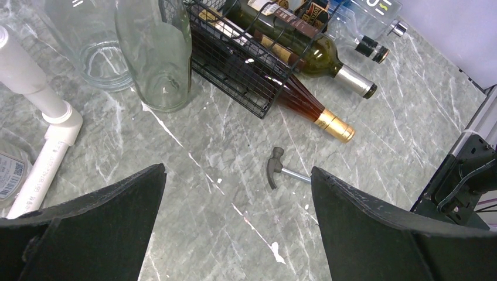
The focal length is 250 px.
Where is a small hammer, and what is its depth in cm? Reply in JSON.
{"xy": [275, 167], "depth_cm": 39.2}
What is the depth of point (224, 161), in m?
0.39
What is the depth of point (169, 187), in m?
0.36
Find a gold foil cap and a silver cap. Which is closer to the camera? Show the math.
Gold foil cap: at (339, 129), depth ≈ 39.8 cm
Silver cap: at (399, 26), depth ≈ 49.1 cm
Depths: 39.8 < 49.1
Closer: gold foil cap
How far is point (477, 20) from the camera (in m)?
0.55
